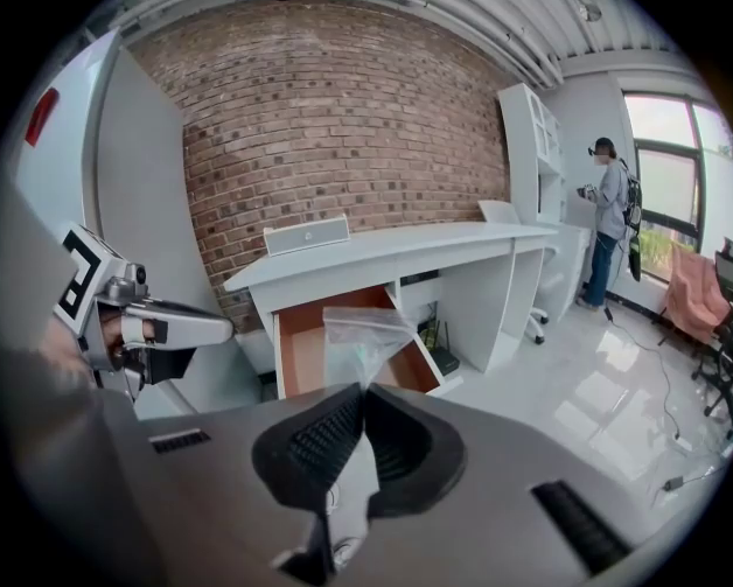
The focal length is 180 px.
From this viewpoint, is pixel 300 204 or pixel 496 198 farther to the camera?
pixel 496 198

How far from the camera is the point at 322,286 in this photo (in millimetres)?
355

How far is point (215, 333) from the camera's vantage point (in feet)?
0.433

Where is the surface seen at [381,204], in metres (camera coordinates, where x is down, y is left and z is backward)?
(-0.476, -0.078, -0.888)

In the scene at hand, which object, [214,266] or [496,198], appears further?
[496,198]

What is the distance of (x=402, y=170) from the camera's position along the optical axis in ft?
2.814

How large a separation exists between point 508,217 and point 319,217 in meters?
1.333

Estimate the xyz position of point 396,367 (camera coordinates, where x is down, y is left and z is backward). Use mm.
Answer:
(188, -76, -426)

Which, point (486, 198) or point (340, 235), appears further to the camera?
point (486, 198)

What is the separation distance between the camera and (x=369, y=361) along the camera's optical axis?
0.109 meters

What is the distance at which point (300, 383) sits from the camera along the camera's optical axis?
378 mm

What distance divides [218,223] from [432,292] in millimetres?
1185

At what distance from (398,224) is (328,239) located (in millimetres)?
588

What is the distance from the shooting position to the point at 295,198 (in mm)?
738

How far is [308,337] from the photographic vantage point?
1.528 ft

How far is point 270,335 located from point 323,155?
2.703ft

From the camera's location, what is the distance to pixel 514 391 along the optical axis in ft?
2.270
